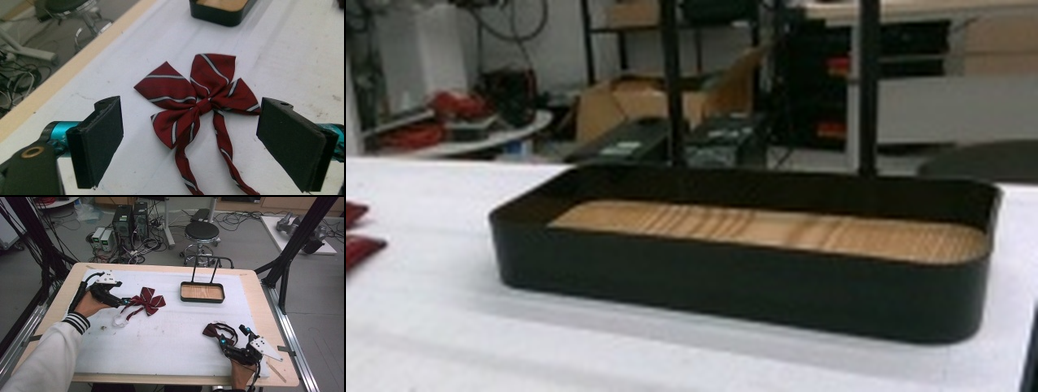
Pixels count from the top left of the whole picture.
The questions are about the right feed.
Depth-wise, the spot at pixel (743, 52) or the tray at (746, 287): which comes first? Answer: The tray at (746, 287).
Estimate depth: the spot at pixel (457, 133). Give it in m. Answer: About 3.001 metres.
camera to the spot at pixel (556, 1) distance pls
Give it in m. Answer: About 3.454 metres.
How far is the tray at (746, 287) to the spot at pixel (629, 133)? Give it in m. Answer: About 1.637 metres.
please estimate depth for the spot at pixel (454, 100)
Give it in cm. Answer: About 301.7 centimetres.
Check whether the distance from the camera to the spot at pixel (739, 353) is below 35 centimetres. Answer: Yes.
